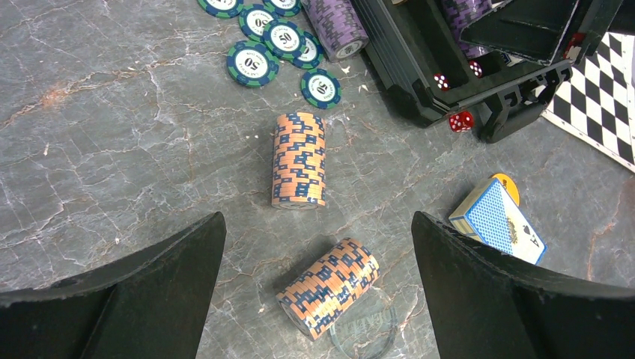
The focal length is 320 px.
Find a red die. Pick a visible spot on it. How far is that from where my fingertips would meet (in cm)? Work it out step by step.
Where the fingertips would meet: at (318, 220), depth ≈ 14.9 cm
Red die: at (461, 125), depth ≈ 34.7 cm
Forward = object depth - fingertip depth = 34.7 - 14.9 = 19.8 cm
Right of the fingertips ≈ 15.1 cm
Down from the fingertips ≈ -7.8 cm
Straight-line distance = sqrt(forward^2 + right^2 + down^2) = sqrt(19.8^2 + 15.1^2 + (-7.8)^2) = 26.1 cm
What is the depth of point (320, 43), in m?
0.308
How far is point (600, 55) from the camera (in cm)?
54.3
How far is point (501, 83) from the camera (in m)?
0.313
